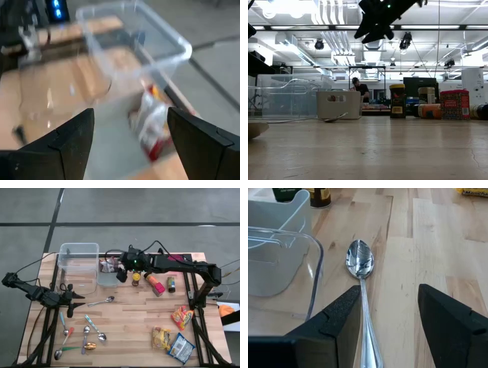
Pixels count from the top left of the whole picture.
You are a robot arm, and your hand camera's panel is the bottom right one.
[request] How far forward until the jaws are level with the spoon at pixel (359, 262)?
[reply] 0.157 m
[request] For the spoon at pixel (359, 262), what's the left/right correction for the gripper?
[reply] 0.027 m to the left
